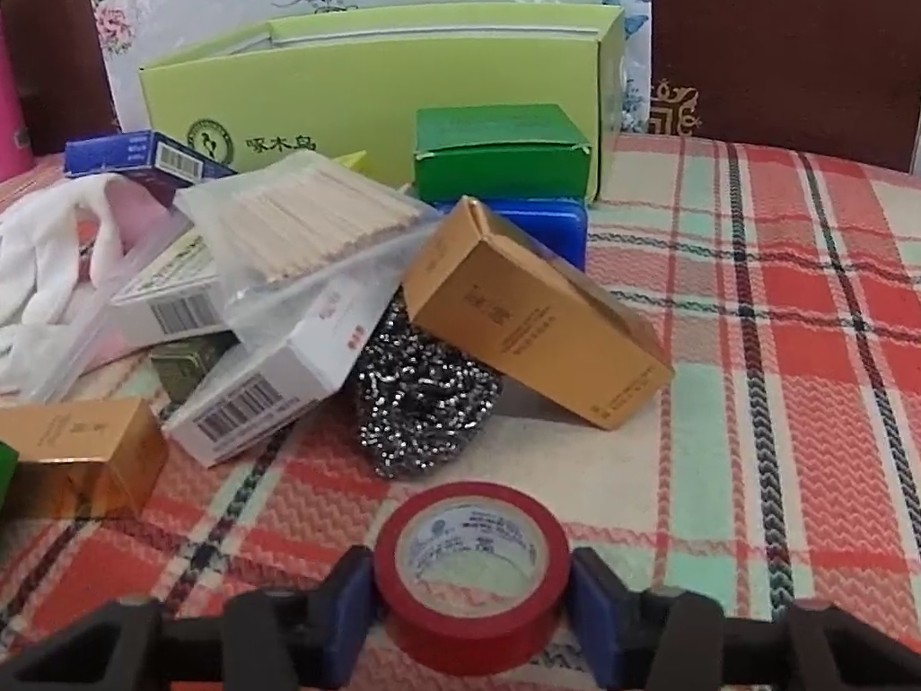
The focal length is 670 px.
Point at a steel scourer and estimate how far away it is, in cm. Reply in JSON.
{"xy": [423, 395], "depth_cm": 19.1}
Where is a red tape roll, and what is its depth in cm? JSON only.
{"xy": [472, 583], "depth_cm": 13.8}
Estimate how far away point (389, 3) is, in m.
0.434
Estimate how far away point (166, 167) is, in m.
0.274
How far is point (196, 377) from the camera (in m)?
0.219
